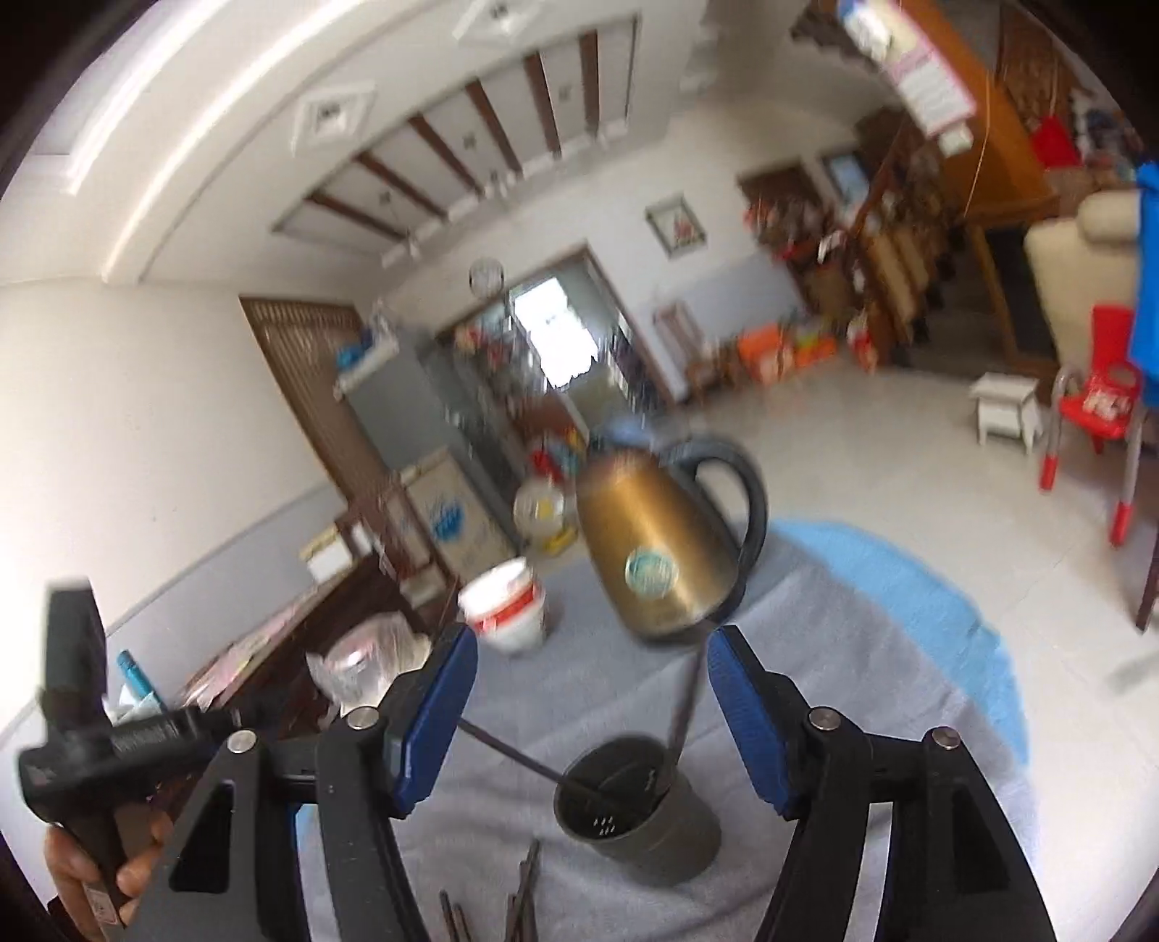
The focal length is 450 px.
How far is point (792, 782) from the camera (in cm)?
6.2
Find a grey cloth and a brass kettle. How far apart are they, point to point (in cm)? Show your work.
Grey cloth: at (589, 688), depth ≈ 47.2 cm
Brass kettle: at (674, 567), depth ≈ 43.6 cm
Gap in the image plane ≈ 16.5 cm
Depth gap = 47.2 − 43.6 = 3.6 cm
Distance = √(gap in the image plane² + depth gap²) = √(16.5² + 3.6²) = 16.9 cm
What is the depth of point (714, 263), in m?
4.041
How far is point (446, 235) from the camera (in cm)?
357.5
